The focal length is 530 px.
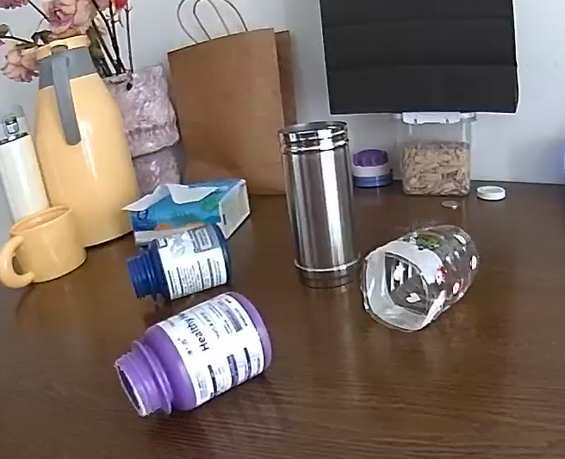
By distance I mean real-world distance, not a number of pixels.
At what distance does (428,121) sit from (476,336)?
371mm

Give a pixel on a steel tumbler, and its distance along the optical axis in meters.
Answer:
(319,203), 0.482 meters

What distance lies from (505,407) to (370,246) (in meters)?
0.294

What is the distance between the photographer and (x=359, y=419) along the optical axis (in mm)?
316

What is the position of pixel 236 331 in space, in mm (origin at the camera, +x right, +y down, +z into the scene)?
(-31, 67, 343)

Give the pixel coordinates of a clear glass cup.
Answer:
(419, 277)

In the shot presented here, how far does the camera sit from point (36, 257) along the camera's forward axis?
0.637 metres

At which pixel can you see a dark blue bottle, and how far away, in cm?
(181,263), 49.7 cm

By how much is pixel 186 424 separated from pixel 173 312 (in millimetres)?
177

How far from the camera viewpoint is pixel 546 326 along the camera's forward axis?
38.1cm

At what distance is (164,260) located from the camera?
1.620 ft

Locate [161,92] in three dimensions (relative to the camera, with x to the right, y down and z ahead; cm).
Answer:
(-20.4, -23.7, 86.3)

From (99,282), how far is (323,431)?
15.43 inches

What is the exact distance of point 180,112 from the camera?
34.89 inches

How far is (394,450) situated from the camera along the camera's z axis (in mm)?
284

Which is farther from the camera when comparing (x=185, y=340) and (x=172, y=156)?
(x=172, y=156)

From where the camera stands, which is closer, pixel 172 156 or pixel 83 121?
pixel 83 121

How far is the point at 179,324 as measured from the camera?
343 millimetres

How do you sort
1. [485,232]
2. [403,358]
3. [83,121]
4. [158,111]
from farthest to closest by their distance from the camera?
[158,111]
[83,121]
[485,232]
[403,358]

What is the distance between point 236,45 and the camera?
791 mm
